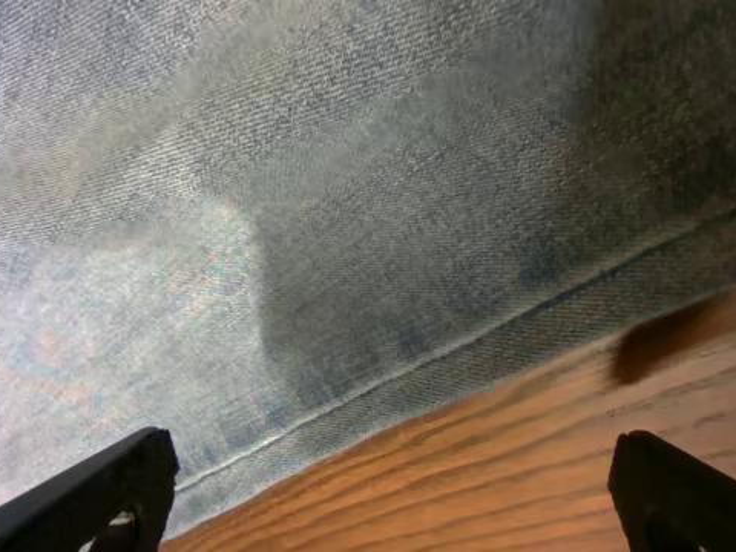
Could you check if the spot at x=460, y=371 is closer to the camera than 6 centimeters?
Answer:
No.
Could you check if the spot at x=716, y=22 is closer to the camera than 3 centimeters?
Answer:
No.
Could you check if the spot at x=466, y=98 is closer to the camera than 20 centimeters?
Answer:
Yes.
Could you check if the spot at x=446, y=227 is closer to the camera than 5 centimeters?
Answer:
No.
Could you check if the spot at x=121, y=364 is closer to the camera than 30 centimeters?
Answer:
Yes.
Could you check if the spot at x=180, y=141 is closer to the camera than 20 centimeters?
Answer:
Yes.
